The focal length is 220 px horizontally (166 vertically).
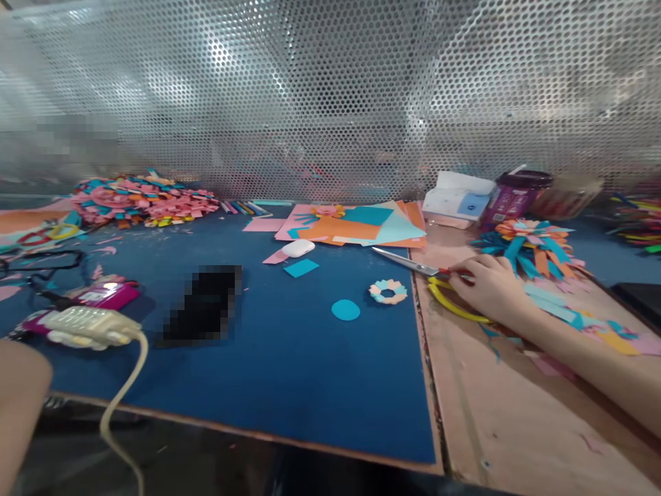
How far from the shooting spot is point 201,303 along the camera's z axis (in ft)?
1.045

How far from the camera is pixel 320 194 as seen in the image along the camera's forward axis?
0.684 m

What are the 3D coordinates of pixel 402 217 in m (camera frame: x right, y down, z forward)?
(0.172, -0.095, 0.508)

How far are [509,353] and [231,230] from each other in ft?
1.854

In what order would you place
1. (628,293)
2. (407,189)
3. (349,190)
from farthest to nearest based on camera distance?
(349,190), (407,189), (628,293)

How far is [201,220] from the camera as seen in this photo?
59.3cm

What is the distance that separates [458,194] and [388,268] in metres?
0.265

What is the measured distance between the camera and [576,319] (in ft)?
0.859

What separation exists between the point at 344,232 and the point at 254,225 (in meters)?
0.226

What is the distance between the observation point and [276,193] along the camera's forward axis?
0.753 meters

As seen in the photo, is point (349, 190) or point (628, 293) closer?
point (628, 293)

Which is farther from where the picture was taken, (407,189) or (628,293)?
(407,189)

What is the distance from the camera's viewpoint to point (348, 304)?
297 millimetres

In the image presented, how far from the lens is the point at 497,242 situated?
1.294ft

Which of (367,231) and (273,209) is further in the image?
(273,209)

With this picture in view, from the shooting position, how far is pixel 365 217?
527 mm

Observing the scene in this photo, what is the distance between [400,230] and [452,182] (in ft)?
0.569

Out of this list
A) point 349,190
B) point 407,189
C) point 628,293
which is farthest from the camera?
point 349,190

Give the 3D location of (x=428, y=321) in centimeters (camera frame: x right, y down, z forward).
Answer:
(12.7, 12.5, 27.6)

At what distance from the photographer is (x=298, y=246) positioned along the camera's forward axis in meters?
0.417

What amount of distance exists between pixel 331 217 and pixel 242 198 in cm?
34.6

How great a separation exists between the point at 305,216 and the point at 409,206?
263 millimetres

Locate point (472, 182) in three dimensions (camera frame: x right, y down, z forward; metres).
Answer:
(0.289, -0.176, 0.429)
